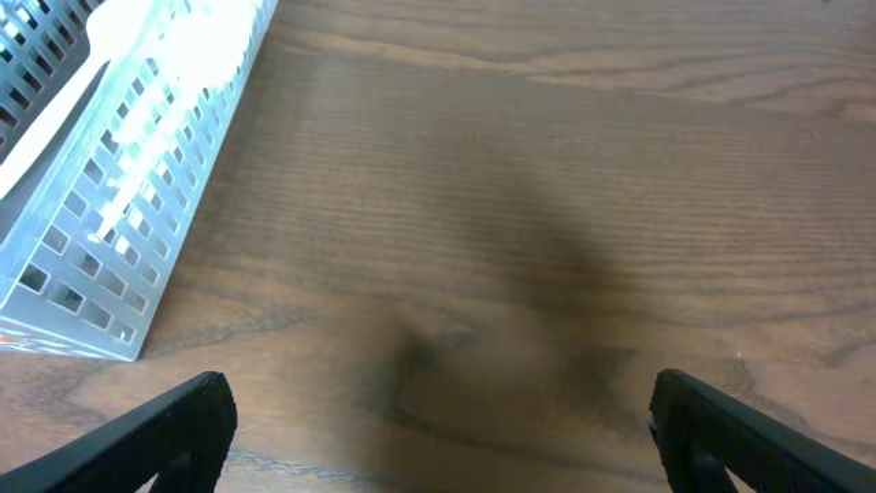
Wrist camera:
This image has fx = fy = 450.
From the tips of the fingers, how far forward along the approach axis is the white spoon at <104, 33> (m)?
Approx. 0.224 m.
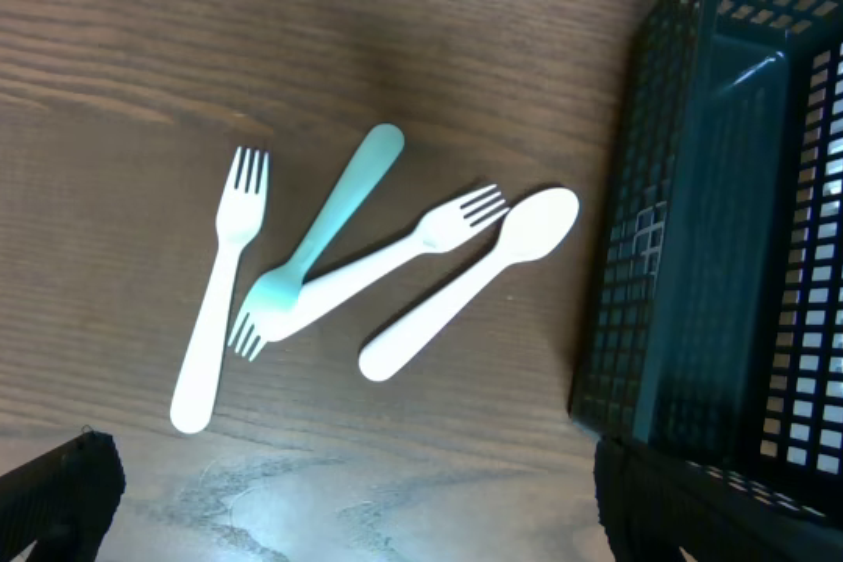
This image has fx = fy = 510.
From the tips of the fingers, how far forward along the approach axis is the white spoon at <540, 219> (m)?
Approx. 0.215 m.
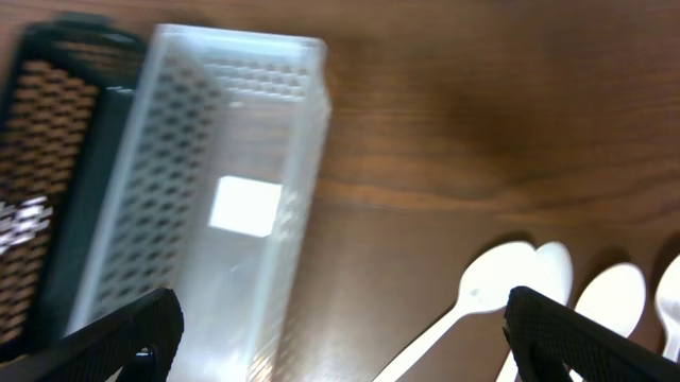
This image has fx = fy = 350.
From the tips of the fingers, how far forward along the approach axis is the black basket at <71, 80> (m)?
Approx. 0.242 m.
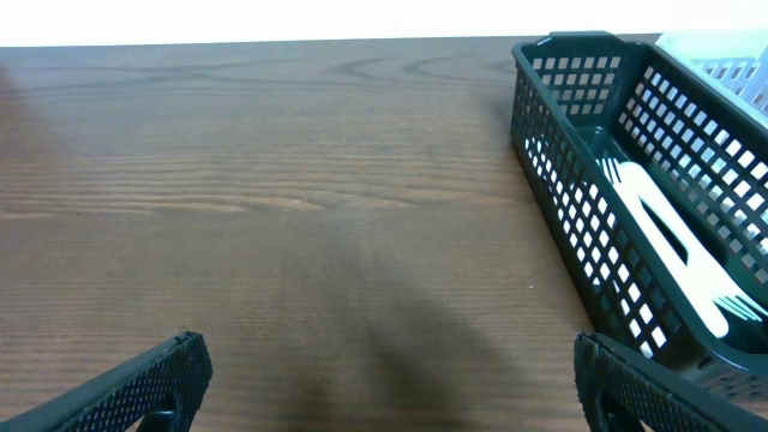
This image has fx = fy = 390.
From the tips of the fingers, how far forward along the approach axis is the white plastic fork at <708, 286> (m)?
Approx. 0.137 m.
